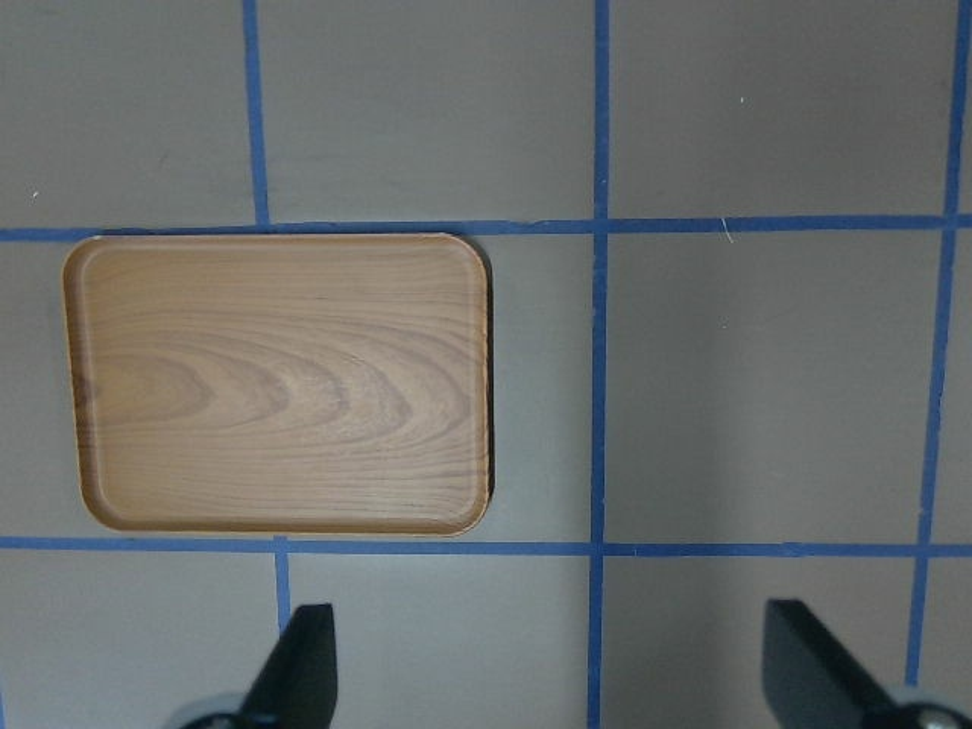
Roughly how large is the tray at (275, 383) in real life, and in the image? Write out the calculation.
Real size ≈ 31.4 cm
Edge pixels: (74, 387), (490, 383)
Apparent size = √((490 - 74)² + (387 - 383)²) = 416 px
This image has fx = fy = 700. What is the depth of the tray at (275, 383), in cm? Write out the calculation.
Distance from the camera = focal length × real size / apparent size = 700 × 31.4 / 416 = 52.8 cm
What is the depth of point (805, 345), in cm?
50.8
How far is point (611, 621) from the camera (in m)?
0.54
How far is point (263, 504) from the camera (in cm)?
54.0
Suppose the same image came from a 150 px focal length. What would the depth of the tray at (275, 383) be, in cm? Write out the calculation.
Distance from the camera = focal length × real size / apparent size = 150 × 31.4 / 416 = 11.3 cm
